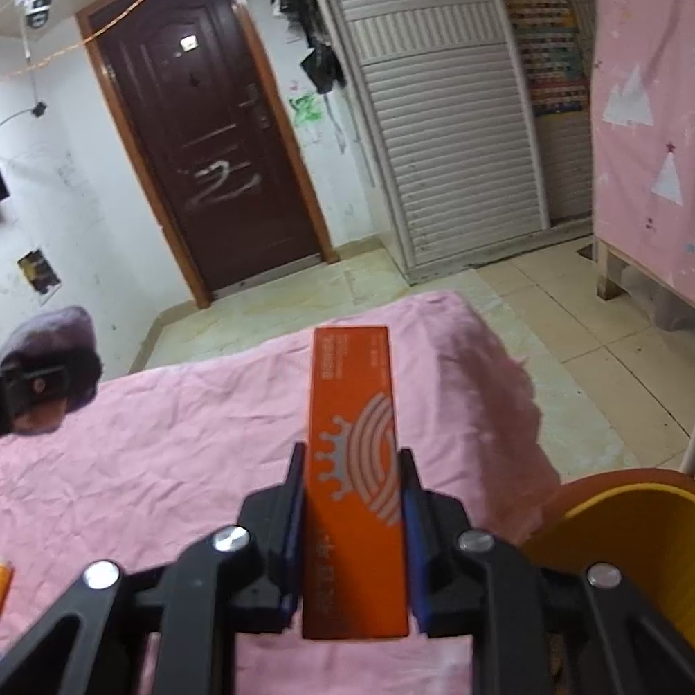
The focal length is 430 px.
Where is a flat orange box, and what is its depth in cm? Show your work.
Location: (354, 478)
Edges: (304, 483), (401, 483)
Span in the image = 401 - 304 = 97 px
Real span: about 2.3 cm
Distance from the camera = focal length * real span / span in the image = 430 * 2.3 / 97 = 10.2 cm
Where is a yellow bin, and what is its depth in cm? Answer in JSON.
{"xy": [683, 568], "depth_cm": 25.0}
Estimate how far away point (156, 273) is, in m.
2.36
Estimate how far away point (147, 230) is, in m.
2.20
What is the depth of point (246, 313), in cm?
226.2
